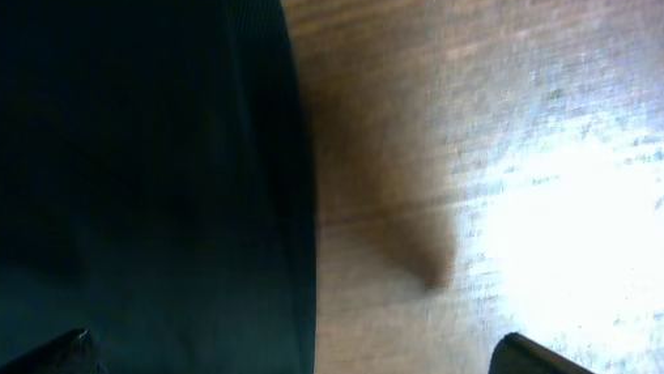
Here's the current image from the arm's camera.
The up/down move of the end effector in its own frame that lines it up with the dark cloth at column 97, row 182 is 1.2 inches up.
The lateral correction needed for the dark cloth is to the left.
Looking down the gripper's axis, the fingertips are behind the dark cloth by 1.0 inches.
